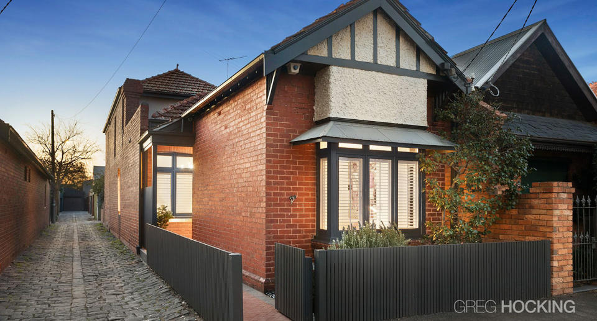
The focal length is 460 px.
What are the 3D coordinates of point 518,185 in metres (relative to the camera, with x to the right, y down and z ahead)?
(3.97, 0.45, 8.33)

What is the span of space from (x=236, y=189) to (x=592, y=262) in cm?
739

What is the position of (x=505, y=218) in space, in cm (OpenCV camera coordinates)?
(391, 111, 874)

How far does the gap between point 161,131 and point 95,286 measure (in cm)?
427

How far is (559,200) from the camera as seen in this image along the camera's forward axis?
7969mm

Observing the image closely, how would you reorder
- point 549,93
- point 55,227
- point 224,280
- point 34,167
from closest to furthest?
point 224,280 < point 549,93 < point 34,167 < point 55,227

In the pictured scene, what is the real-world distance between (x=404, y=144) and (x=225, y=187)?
4163 millimetres

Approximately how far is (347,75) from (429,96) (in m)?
2.35

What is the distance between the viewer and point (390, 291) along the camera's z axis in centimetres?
623

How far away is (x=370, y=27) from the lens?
859cm

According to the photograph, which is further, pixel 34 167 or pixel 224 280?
pixel 34 167

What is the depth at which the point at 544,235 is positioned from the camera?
8.03 meters

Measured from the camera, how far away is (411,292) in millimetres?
6406

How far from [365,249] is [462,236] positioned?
3.11 meters

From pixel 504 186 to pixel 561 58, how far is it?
20.1 feet

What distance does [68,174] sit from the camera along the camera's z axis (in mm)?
47625

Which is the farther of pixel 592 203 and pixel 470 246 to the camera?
pixel 592 203

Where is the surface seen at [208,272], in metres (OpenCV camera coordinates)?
(-1.24, 1.54, 6.31)

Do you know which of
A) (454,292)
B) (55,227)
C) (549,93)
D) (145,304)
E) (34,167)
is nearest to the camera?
(454,292)

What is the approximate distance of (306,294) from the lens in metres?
5.75

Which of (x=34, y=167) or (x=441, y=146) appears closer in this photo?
(x=441, y=146)

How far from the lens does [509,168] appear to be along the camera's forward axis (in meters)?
8.41

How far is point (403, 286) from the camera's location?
6.34 meters
